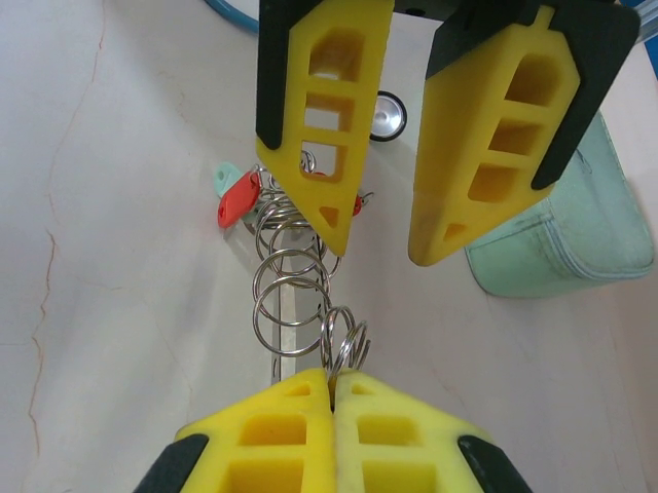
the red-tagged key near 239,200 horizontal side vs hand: left
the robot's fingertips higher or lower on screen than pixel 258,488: higher
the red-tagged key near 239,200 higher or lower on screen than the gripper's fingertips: higher
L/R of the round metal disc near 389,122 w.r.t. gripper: right
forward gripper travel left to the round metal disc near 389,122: 296 millimeters
